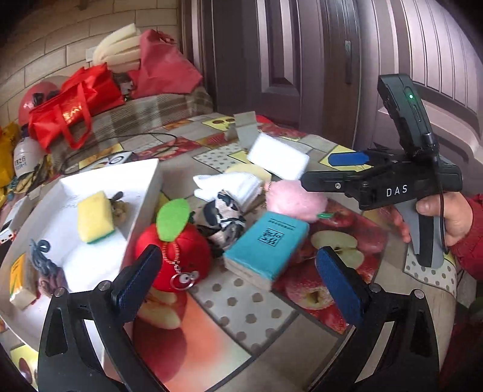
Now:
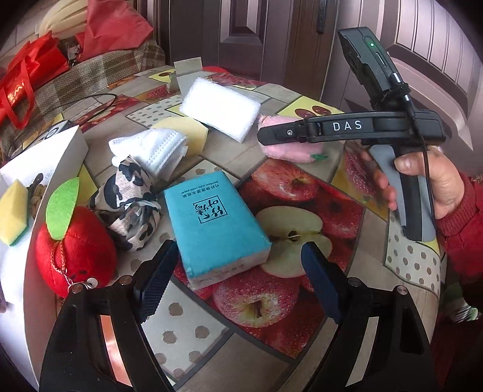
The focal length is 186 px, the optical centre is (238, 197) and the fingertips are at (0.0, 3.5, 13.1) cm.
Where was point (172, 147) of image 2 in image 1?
[252, 187]
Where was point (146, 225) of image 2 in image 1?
[237, 238]
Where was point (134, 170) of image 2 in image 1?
[230, 199]
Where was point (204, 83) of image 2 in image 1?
[267, 138]
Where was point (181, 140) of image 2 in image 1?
[258, 182]
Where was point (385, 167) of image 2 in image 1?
[406, 208]
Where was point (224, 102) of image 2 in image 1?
[284, 155]
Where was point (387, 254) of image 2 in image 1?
[406, 264]
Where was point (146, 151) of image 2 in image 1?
[235, 188]
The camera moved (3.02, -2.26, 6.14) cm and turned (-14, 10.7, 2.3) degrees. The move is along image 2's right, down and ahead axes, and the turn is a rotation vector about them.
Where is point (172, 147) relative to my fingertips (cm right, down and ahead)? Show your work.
Match in image 1: (252, 187)
Lens distortion: too large to triangulate
Estimated depth: about 14.3 cm
Right of the camera: about -5.5 cm
Down from the camera: about -4.1 cm
From the fingertips = (right, down, depth) - fingertips = (-5.5, -4.1, 14.3) - (0.0, 3.5, 13.1) = (-5.5, -7.6, 1.2) cm
Between the fingers? no
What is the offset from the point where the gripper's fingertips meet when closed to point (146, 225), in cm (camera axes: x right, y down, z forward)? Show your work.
Match in image 1: (237, 238)
Lens distortion: too large to triangulate
Estimated depth: about 11.6 cm
Right of the camera: about -6.4 cm
Down from the camera: about 1.9 cm
From the fingertips = (right, down, depth) - fingertips = (-6.4, 1.9, 11.6) - (0.0, 3.5, 13.1) = (-6.4, -1.6, -1.5) cm
Between the fingers? no
